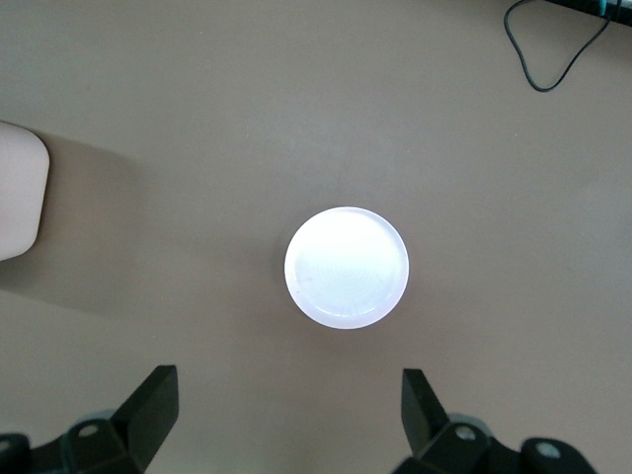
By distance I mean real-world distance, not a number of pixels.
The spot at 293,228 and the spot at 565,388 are 50 cm apart.
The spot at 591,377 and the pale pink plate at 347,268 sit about 42 cm from each other.
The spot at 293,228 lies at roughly 58 cm from the camera.
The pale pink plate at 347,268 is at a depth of 58 cm.
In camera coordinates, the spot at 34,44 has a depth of 56 cm.
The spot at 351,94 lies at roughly 56 cm from the camera.
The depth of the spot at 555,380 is 60 cm.
